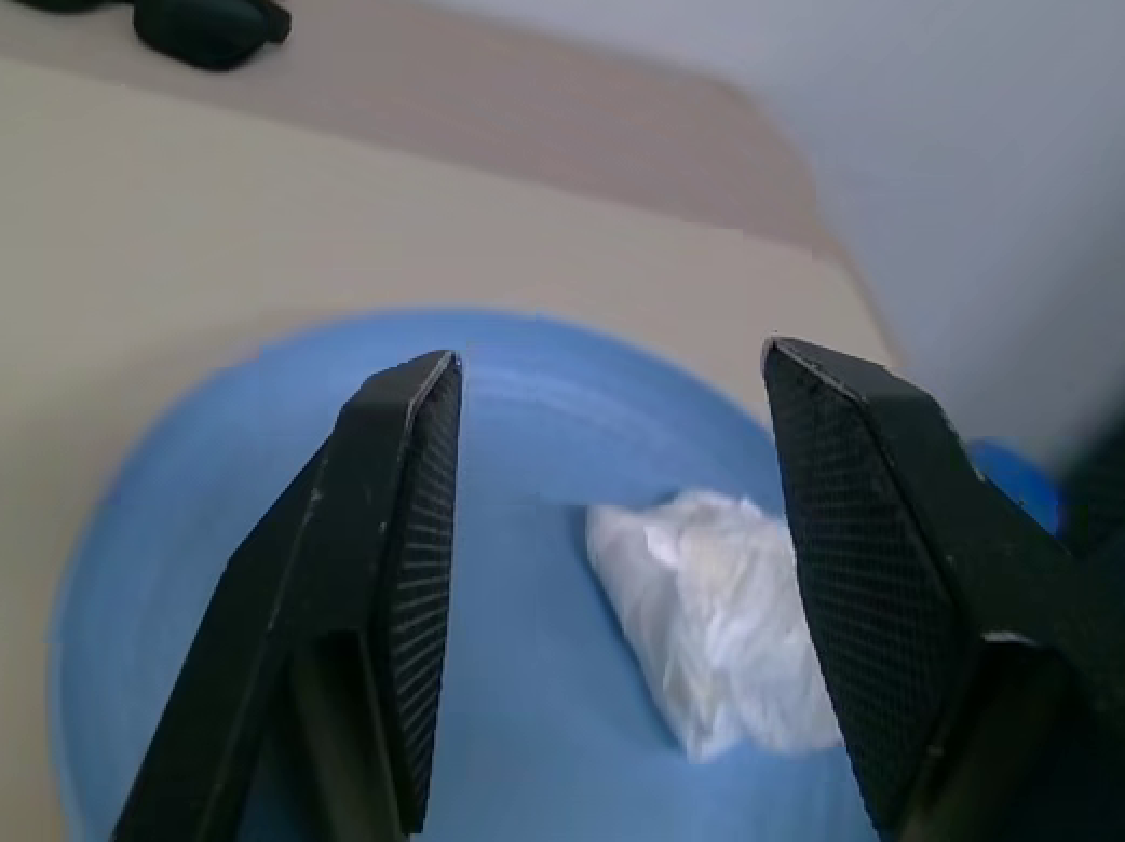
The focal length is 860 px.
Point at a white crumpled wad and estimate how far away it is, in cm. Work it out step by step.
Location: (709, 609)
Endpoints: (676, 494), (739, 743)
Span in pixels = sqrt((739 - 676)^2 + (743 - 494)^2) = 257 px
Physical span ≈ 6.6 cm
Distance from the camera = focal length * physical span / span in pixels = 860 * 6.6 / 257 = 22.1 cm
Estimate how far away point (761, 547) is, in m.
0.22
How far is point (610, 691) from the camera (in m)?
0.20
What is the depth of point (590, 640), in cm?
20.7
